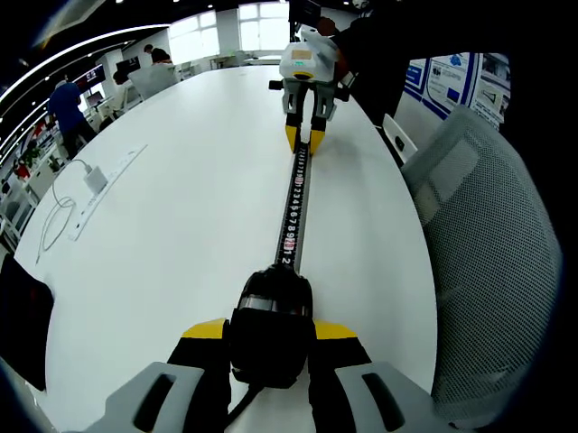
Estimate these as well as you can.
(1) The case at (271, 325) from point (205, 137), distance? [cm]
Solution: 39.9 cm
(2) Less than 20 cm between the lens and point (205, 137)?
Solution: No
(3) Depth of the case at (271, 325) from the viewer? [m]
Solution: 0.086 m
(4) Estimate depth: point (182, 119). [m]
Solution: 0.450 m
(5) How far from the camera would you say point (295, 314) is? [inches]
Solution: 3.6 in
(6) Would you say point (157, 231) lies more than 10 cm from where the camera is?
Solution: Yes
